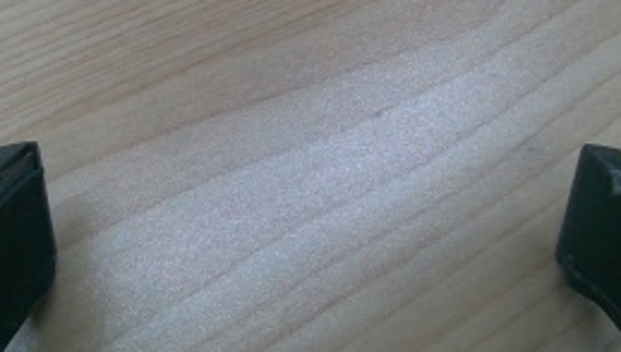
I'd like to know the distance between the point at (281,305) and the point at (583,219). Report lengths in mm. Approx. 64 mm
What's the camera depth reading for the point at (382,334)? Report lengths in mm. Approx. 120 mm
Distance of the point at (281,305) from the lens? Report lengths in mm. Approx. 120 mm
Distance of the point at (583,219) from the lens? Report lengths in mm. Approx. 94 mm
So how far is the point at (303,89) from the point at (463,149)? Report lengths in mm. Approx. 45 mm
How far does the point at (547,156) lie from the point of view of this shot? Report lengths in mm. Approx. 139 mm
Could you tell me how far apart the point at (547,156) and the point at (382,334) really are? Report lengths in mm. Approx. 64 mm
